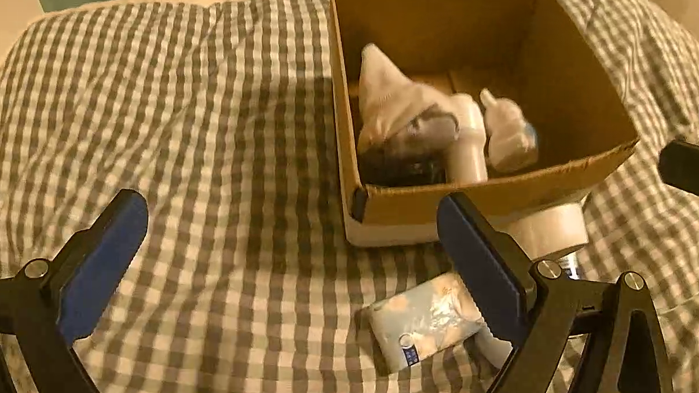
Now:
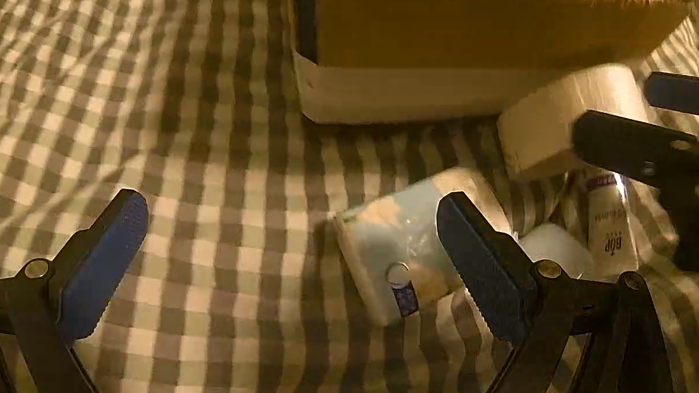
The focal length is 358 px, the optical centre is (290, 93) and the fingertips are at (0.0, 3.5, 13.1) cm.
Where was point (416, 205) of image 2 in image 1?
[419, 298]
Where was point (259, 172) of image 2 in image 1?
[318, 279]
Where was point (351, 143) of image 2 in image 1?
[378, 258]
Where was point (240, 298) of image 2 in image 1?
[309, 357]
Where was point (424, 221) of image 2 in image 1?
[423, 308]
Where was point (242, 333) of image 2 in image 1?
[312, 377]
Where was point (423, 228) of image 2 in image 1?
[423, 312]
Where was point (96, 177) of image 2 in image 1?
[206, 284]
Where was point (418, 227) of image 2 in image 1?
[420, 312]
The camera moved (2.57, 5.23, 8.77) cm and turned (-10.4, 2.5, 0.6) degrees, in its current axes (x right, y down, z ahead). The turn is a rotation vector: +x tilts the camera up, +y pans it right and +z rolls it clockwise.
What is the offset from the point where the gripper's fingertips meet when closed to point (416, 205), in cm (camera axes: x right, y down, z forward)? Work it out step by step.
Match in image 1: (419, 298)
Lens distortion: too large to triangulate
Estimated depth ≈ 14.4 cm
Right of the camera ≈ 5.5 cm
Down from the camera ≈ 4.9 cm
From the fingertips = (right, down, depth) − fingertips = (5.5, 4.9, 14.4) − (0.0, 3.5, 13.1) = (5.5, 1.4, 1.3) cm
Between the fingers? no
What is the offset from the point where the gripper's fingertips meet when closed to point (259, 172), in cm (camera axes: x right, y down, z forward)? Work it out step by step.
Match in image 1: (318, 279)
Lens distortion: too large to triangulate
Estimated depth ≈ 16.9 cm
Right of the camera = (x − centre x) × depth ÷ focal length = (259 − 290) × 16.9 ÷ 358 = -1.5 cm
Down from the camera = (y − centre y) × depth ÷ focal length = (172 − 93) × 16.9 ÷ 358 = 3.7 cm
From the fingertips = (right, down, depth) − fingertips = (-1.5, 3.7, 16.9) − (0.0, 3.5, 13.1) = (-1.5, 0.2, 3.8) cm
Between the fingers? no
